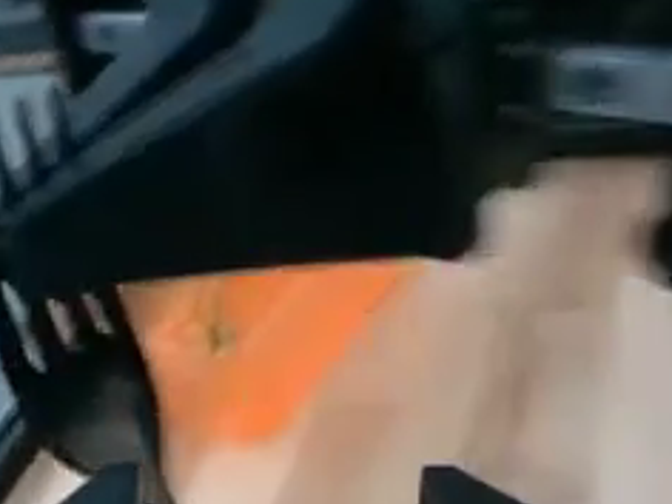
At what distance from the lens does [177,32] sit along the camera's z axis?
16.2 cm

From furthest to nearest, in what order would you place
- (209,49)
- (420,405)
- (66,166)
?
1. (420,405)
2. (209,49)
3. (66,166)

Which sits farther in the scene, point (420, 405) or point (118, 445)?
point (420, 405)

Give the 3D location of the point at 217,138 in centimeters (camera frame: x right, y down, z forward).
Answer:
(-1.8, -1.7, 14.2)

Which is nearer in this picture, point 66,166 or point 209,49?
point 66,166

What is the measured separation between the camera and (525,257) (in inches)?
20.93

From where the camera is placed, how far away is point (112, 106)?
5.80 inches

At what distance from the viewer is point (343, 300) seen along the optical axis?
18.83 inches

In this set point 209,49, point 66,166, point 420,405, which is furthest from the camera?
point 420,405

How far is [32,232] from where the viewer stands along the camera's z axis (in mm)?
130

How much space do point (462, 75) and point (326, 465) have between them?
0.304 meters

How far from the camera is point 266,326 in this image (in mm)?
417

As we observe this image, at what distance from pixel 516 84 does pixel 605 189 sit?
43.4 cm

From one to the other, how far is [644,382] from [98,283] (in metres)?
0.349

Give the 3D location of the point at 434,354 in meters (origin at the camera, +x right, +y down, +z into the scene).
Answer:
(0.048, 0.053, 0.478)

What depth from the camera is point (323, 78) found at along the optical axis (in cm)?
15.1

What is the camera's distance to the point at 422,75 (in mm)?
152

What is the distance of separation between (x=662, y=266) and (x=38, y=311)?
9.8 cm

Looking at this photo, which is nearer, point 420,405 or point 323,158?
point 323,158

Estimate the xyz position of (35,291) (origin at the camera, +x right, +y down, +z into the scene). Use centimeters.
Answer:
(-4.5, 0.6, 13.4)

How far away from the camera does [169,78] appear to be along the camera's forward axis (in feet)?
0.516

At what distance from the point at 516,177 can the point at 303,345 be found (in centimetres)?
29.4

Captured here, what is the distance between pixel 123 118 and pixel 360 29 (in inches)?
1.56
